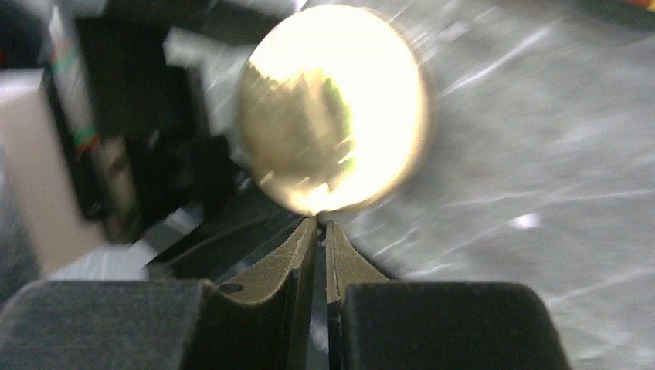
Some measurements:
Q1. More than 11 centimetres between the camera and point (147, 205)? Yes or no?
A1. Yes

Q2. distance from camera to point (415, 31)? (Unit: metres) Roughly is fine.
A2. Around 0.18 metres

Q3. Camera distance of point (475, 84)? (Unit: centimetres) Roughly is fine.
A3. Around 17 centimetres

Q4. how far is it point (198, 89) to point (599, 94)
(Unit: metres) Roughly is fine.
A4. Around 0.20 metres

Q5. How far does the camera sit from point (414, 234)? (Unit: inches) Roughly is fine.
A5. Around 8 inches

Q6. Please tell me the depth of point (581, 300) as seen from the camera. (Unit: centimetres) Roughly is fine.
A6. Around 18 centimetres

